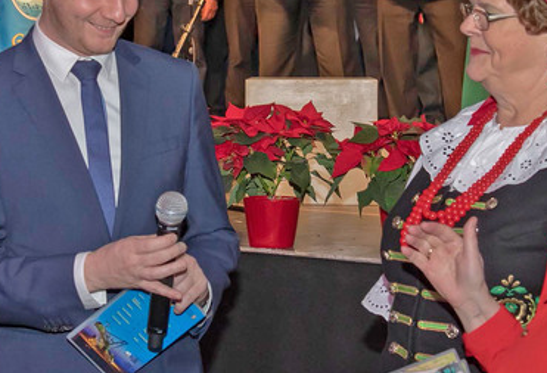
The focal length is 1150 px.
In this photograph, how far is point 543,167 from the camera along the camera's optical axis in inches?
65.9

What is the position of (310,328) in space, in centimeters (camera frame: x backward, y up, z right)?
(-265, -32, 9)

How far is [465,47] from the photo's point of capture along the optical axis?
5.82 m

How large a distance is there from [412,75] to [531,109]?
4247 millimetres

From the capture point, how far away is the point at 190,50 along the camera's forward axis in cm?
600

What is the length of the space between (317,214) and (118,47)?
6.20ft

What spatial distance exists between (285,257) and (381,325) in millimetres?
306

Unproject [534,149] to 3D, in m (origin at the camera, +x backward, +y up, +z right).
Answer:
(-1.70, 0.05, 0.39)

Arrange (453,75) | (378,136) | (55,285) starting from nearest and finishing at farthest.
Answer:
1. (55,285)
2. (378,136)
3. (453,75)

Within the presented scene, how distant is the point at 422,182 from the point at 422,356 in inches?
11.6

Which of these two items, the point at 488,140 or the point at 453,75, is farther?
the point at 453,75

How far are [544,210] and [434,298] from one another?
0.72 feet

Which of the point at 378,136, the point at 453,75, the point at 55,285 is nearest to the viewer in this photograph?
the point at 55,285

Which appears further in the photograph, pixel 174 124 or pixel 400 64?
pixel 400 64

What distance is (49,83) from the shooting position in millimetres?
1721

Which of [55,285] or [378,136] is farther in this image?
[378,136]

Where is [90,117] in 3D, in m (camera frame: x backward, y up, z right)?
(-1.74, 0.10, -0.27)

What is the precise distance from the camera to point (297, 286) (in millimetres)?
2670

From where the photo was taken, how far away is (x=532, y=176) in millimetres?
1676

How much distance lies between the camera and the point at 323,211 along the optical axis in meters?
3.73

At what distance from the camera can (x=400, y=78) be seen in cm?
598

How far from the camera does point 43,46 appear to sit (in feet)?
5.71

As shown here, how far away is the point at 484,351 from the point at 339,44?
494cm
